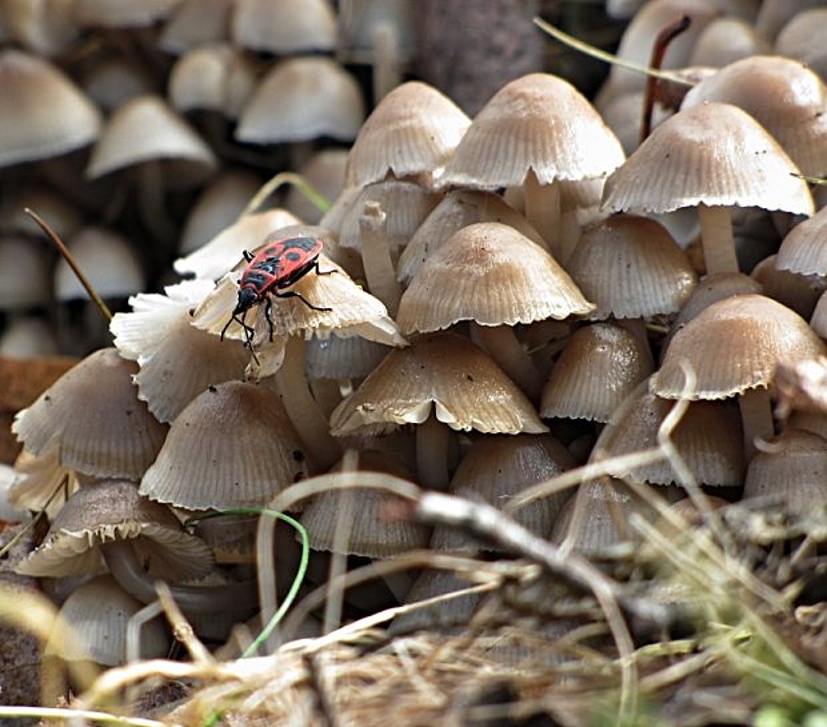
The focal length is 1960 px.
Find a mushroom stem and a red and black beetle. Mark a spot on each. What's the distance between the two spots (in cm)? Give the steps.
Mushroom stem: pixel (180, 594), depth ≈ 18.0 cm
Red and black beetle: pixel (275, 278), depth ≈ 15.9 cm
Gap in the image plane ≈ 3.0 cm
Depth gap = 18.0 - 15.9 = 2.1 cm
Distance = √(gap in the image plane² + depth gap²) = √(3.0² + 2.1²) = 3.7 cm
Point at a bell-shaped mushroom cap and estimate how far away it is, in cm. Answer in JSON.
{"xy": [438, 390], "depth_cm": 16.5}
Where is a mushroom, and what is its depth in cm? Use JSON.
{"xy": [710, 175], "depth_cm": 16.9}
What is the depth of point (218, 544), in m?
0.18
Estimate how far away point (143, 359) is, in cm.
17.9
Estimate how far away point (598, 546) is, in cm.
16.0
